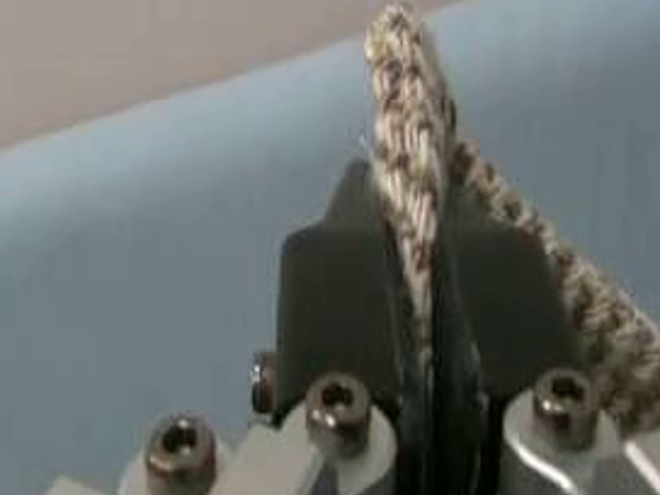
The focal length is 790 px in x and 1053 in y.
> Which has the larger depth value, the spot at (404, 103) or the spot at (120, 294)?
the spot at (120, 294)
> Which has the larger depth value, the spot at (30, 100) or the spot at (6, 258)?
the spot at (30, 100)
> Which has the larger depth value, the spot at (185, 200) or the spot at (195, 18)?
the spot at (195, 18)
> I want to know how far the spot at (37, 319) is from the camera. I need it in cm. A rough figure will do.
60 centimeters
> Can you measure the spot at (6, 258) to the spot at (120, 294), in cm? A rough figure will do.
9 centimeters
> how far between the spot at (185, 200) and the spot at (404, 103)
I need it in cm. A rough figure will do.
44 centimeters
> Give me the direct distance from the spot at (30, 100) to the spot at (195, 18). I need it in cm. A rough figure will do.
17 centimeters
